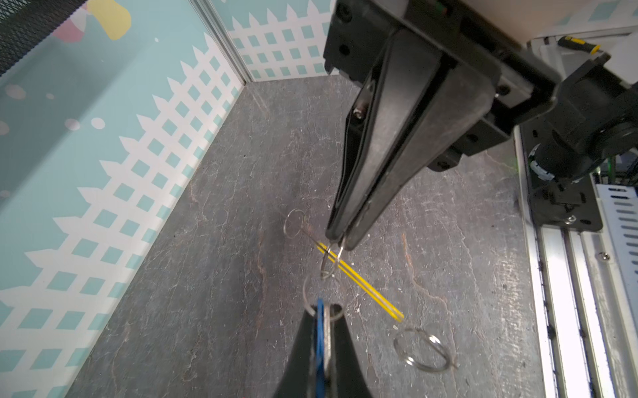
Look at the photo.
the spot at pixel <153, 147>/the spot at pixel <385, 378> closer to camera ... the spot at pixel <385, 378>
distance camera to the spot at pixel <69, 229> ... 42.0 centimeters
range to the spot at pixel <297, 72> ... 71.0 centimeters
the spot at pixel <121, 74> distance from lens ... 46.9 centimeters
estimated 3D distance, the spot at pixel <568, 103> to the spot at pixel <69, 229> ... 79.8 centimeters
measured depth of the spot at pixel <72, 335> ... 43.8 centimeters
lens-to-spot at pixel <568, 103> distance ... 25.9 centimeters
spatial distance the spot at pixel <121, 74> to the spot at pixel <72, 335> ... 50.2 centimeters
